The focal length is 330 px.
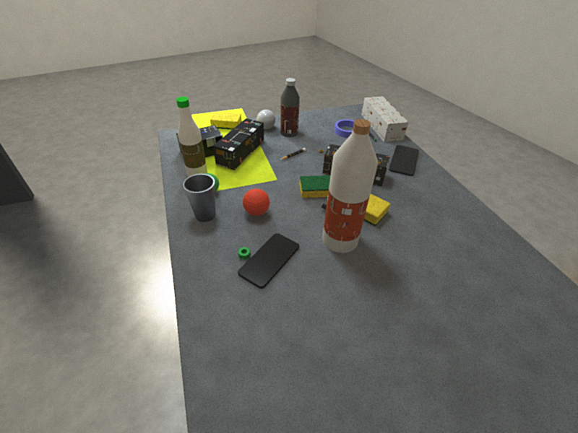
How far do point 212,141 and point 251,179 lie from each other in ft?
0.608

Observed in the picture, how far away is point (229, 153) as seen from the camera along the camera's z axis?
3.186 feet

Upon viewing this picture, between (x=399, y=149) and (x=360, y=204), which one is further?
(x=399, y=149)

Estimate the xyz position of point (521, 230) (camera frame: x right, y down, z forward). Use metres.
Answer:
(1.239, 0.075, 1.764)

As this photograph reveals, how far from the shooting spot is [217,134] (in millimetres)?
1037

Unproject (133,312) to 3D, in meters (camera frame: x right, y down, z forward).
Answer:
(-0.641, 0.397, 1.361)

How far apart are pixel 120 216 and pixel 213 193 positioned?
1206 mm

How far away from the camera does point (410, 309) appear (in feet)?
2.219

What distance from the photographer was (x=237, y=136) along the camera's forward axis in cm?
102.0

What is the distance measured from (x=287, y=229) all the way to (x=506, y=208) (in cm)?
163.5

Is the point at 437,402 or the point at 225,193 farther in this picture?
the point at 225,193

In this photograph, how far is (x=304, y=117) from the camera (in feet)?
4.172

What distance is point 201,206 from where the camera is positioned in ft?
2.621

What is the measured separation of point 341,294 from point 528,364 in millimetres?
354

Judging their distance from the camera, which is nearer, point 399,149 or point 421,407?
point 421,407

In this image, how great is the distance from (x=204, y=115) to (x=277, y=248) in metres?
0.729

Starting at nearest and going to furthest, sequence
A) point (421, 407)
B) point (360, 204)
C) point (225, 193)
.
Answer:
point (421, 407) < point (360, 204) < point (225, 193)

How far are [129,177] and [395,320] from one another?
186.1 centimetres

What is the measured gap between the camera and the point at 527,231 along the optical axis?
1761 mm

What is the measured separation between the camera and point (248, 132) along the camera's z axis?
3.416 ft

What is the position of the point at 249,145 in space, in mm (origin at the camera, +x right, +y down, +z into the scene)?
(-125, -226, 1049)

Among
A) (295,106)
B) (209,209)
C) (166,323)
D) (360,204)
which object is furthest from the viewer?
(166,323)

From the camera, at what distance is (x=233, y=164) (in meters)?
0.995
